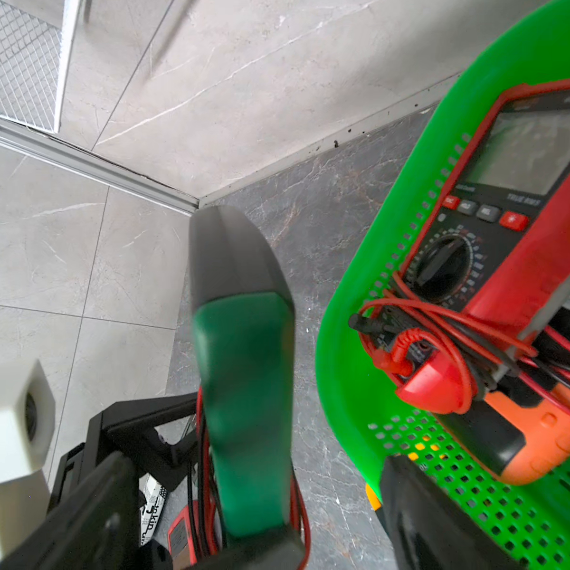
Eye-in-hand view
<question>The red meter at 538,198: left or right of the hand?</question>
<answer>right</answer>
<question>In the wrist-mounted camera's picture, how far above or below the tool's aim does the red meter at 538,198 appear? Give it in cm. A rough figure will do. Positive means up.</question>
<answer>6</answer>
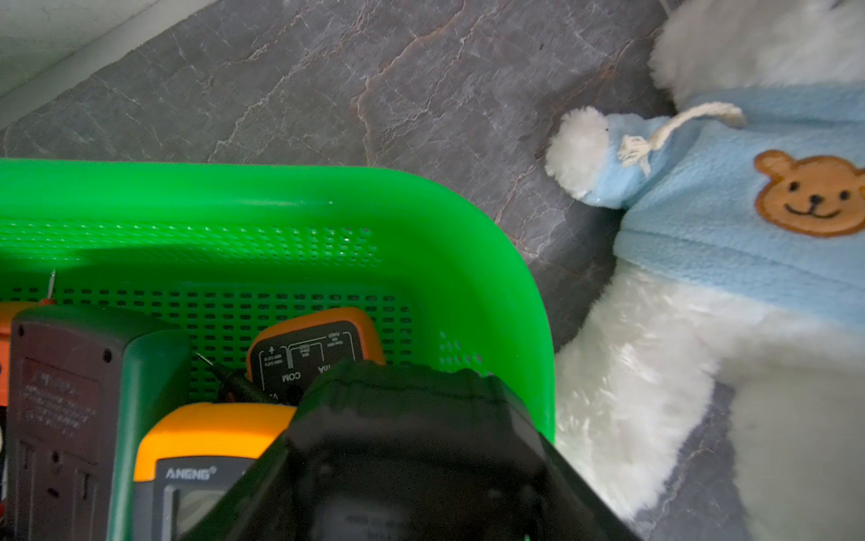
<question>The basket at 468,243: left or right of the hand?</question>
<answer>right</answer>
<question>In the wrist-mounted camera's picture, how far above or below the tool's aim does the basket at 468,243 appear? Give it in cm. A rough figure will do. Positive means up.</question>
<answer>5</answer>
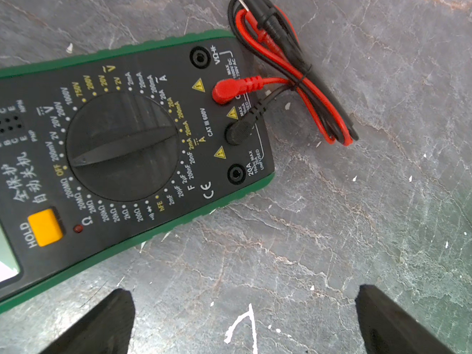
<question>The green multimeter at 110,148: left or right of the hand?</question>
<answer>left</answer>
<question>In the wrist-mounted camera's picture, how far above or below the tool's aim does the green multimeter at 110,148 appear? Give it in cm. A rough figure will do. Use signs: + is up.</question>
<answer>5</answer>
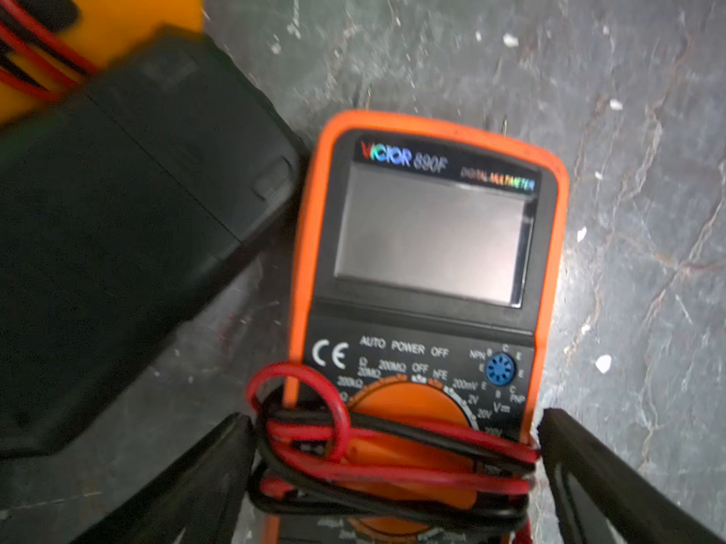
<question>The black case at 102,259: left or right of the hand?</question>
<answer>left</answer>
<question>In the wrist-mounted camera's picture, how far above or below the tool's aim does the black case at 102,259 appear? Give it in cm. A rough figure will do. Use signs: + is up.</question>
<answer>5</answer>
